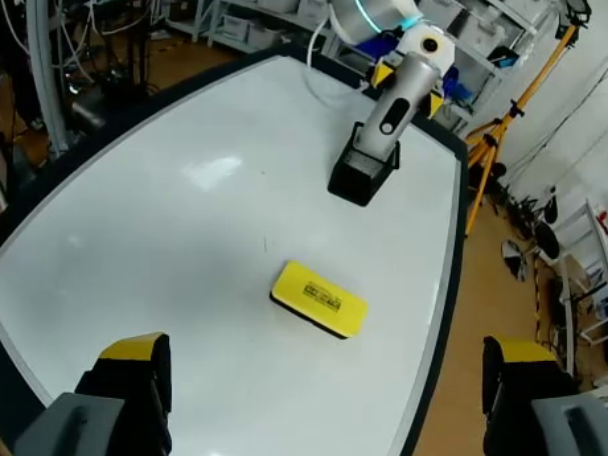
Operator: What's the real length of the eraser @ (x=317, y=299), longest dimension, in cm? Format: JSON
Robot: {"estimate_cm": 11.1}
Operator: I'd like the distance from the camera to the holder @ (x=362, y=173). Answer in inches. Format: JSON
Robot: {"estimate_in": 15.9}
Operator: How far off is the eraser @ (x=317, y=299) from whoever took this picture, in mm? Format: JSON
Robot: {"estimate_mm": 306}
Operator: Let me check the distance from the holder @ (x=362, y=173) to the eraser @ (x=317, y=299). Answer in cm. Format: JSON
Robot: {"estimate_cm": 19.5}
